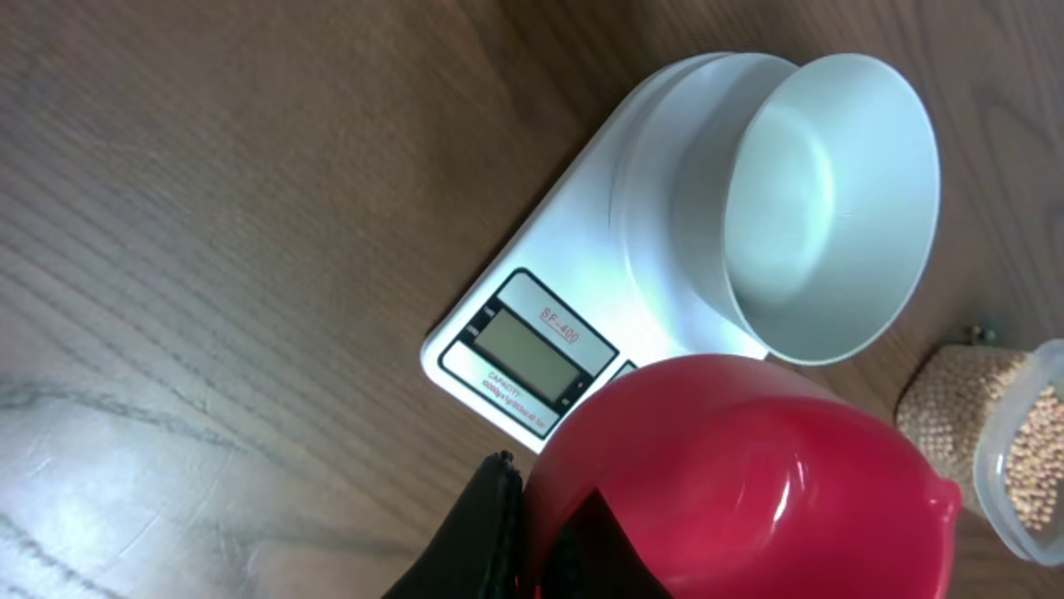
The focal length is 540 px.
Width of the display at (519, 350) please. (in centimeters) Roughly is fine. Around 2 cm across.
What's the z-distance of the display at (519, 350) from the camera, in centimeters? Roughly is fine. That's 24 cm.
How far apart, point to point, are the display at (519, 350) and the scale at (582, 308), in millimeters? That's roughly 34 mm.
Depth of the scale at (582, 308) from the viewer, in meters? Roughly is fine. It's 0.24 m away.
